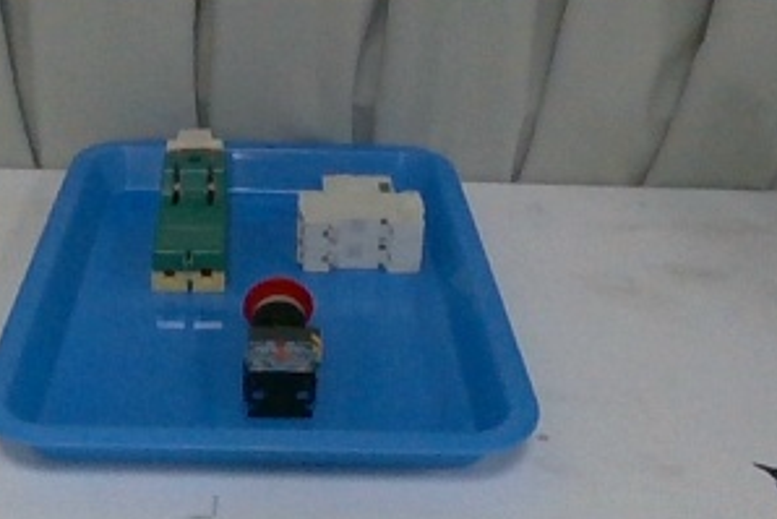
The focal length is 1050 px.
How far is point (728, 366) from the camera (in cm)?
57.1
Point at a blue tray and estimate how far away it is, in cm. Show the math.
Pixel: (110, 369)
Opposite edges: (16, 299), (503, 310)
Size in pixels = sqrt((503 - 16)^2 + (310 - 299)^2) = 487 px
Actual size ≈ 25.9 cm
Distance from the camera = focal length * actual size / size in pixels = 1050 * 25.9 / 487 = 55.8 cm
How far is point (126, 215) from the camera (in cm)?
69.8
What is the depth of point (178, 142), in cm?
69.4
